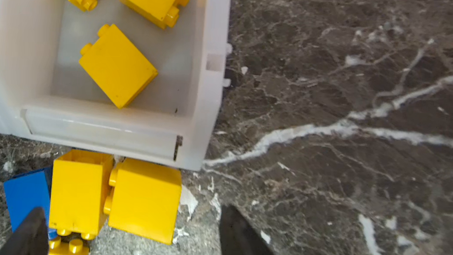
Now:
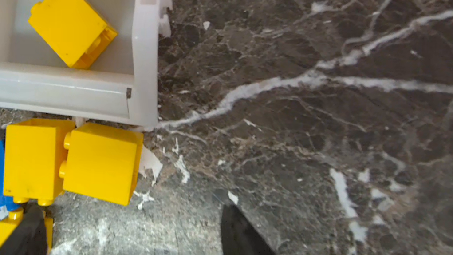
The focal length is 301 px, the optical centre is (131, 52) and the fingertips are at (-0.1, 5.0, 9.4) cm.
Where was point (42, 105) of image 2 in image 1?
[88, 143]
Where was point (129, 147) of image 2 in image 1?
[174, 189]
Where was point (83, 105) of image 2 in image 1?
[129, 146]
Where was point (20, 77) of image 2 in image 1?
[72, 118]
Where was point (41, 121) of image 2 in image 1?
[82, 154]
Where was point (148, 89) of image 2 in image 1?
[202, 141]
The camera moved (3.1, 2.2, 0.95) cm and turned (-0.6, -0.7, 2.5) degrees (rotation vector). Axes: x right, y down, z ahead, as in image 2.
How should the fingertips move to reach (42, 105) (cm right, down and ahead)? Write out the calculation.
In image 1: (88, 143)
Lens distortion: small
Without the rotation = (88, 143) rotated by (0.6, 0.7, -2.5) degrees = (96, 141)
Disparity in x = 96 - 42 = 54 px
Pixels from centre = 96 - 131 = -35 px
Depth = (focal length * move right - pixels from centre * move ahead) / disparity = (301 * 3.1 - (-35) * 0.95) / 54 = (933.1 - (-33.25)) / 54 = 966.35 / 54 = 17.9 cm
Right of the camera ≈ -5.3 cm
Down from the camera ≈ 3.0 cm
Offset = (right, down, depth) - fingertips = (-5.3, 3.0, 17.9) - (-0.1, 5.0, 9.4) = (-5.2, -2.0, 8.5) cm
Is that point where the fingertips would close? no
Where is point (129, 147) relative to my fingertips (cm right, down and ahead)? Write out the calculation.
In image 1: (174, 189)
Lens distortion: small
Without the rotation = (174, 189) rotated by (0.6, 0.7, -2.5) degrees = (183, 183)
Disparity in x = 183 - 129 = 54 px
Pixels from centre = 183 - 131 = 52 px
Depth = (focal length * move right - pixels from centre * move ahead) / disparity = (301 * 3.1 - 52 * 0.95) / 54 = (933.1 - 49.4) / 54 = 883.7 / 54 = 16.4 cm
Right of the camera ≈ -0.1 cm
Down from the camera ≈ 4.9 cm
Offset = (right, down, depth) - fingertips = (-0.1, 4.9, 16.4) - (-0.1, 5.0, 9.4) = (0.0, -0.1, 7.0) cm
Is that point where the fingertips would close? no
